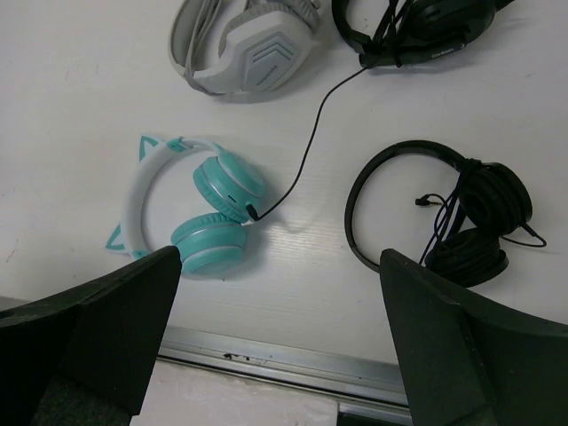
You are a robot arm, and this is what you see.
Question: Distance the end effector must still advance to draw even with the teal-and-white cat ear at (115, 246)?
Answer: approximately 19.5 cm

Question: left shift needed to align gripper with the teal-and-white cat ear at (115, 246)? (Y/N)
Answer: Y

